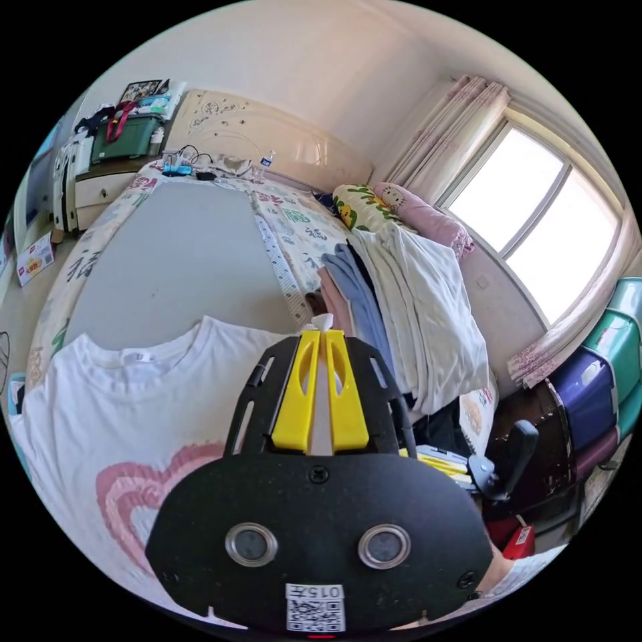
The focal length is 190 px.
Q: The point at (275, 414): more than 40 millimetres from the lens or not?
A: yep
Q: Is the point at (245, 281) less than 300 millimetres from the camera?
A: nope
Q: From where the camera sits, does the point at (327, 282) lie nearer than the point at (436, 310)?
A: nope
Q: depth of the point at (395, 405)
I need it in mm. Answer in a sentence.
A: The camera is 73 millimetres from the point at (395, 405).
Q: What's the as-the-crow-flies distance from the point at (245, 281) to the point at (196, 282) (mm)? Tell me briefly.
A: Around 115 millimetres.
